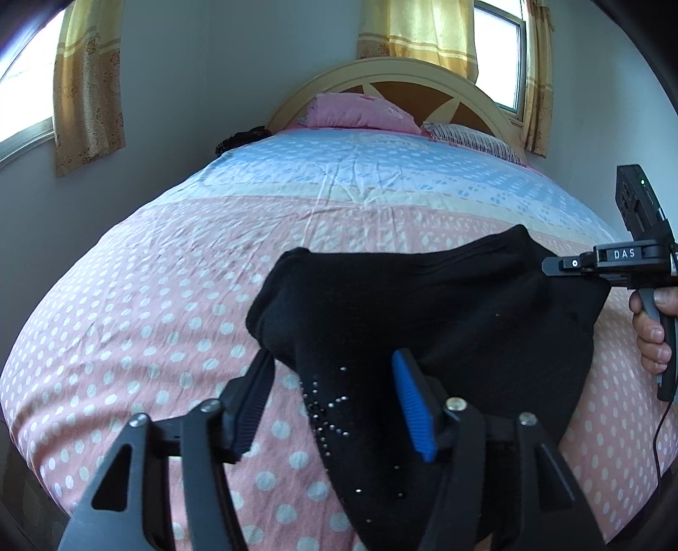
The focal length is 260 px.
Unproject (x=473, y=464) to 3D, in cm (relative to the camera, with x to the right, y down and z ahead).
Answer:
(3.5, 4.3, 4.6)

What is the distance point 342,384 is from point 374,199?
0.31 metres

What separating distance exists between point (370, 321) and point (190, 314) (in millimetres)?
130

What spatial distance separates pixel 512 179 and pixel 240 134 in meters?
1.43

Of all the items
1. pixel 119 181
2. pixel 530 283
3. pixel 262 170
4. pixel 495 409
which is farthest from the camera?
pixel 119 181

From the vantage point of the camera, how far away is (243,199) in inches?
13.29

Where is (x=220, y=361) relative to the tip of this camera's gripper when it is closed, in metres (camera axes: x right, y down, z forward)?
(-0.066, 0.008, 0.011)

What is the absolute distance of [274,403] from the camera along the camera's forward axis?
12.6cm

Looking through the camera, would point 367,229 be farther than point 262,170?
No

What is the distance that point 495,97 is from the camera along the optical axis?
125.9 centimetres

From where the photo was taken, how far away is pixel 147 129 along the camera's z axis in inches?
36.14

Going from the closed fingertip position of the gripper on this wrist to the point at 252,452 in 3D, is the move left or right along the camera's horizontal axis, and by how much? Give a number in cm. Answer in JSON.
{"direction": "left", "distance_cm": 3.7}

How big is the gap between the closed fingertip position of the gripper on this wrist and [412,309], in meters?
0.05

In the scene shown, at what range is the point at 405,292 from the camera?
14.1 centimetres

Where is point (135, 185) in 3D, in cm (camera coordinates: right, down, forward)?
(-98.6, -52.8, 95.4)

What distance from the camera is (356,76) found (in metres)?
1.26

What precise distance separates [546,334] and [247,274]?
235 millimetres

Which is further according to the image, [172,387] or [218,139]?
[218,139]

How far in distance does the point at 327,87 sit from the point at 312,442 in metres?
1.86

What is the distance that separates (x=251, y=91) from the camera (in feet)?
4.54

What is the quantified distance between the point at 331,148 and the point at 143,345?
71.2cm

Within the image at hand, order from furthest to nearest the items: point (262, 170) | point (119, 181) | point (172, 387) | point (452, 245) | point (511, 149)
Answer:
point (511, 149) → point (119, 181) → point (262, 170) → point (452, 245) → point (172, 387)

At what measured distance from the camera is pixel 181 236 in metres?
0.26

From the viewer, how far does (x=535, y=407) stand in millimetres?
96

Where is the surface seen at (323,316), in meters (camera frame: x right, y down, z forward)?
(-0.003, 0.011, 0.110)

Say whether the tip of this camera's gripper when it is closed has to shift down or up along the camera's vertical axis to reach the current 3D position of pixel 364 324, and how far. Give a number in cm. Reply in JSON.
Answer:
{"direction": "up", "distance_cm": 2.0}

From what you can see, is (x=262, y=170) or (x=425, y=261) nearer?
(x=425, y=261)
